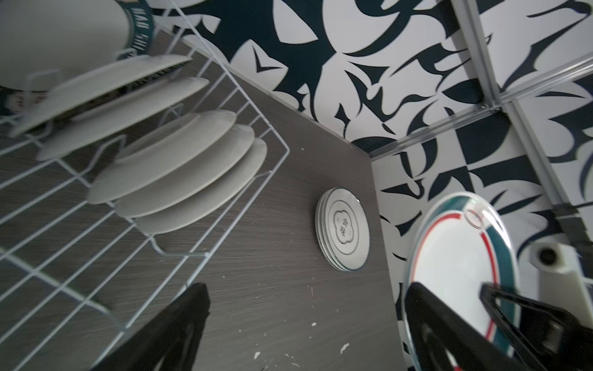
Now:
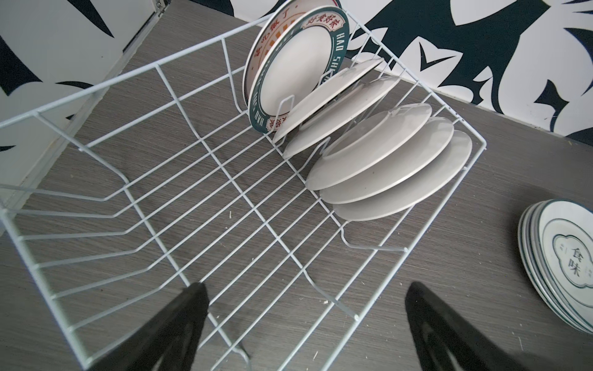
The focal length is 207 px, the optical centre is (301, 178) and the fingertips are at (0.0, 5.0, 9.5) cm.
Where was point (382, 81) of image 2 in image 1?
[192, 80]
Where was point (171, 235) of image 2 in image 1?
out of view
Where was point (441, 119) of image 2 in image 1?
[245, 128]
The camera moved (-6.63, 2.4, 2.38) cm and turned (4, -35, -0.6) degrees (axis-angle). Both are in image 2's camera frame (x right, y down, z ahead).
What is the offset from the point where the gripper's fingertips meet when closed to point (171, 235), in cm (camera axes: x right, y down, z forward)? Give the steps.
In image 1: out of view, so can't triangulate
Estimated depth ≈ 27.7 cm
Right of the camera ≈ -17.5 cm
Down from the camera ≈ 7.1 cm
Offset = (right, down, depth) − fingertips = (-17.5, 7.1, 27.7) − (0.0, 5.0, 9.5) = (-17.5, 2.1, 18.2) cm
If I closed now, would that point be between the fingertips? no
